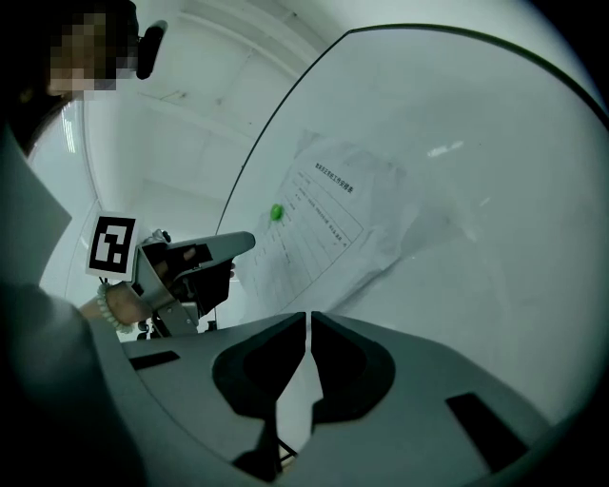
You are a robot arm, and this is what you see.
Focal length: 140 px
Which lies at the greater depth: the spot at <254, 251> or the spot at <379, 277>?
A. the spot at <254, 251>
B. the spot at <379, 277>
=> A
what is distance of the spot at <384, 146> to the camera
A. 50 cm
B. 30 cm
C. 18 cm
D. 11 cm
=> D
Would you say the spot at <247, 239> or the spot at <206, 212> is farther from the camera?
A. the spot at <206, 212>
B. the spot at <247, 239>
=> A
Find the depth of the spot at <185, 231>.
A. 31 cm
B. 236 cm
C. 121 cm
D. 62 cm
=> B
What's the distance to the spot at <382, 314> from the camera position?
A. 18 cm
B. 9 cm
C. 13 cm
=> B
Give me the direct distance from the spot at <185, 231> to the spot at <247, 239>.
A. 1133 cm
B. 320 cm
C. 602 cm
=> B
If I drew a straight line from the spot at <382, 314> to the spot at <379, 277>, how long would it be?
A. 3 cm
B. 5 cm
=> A
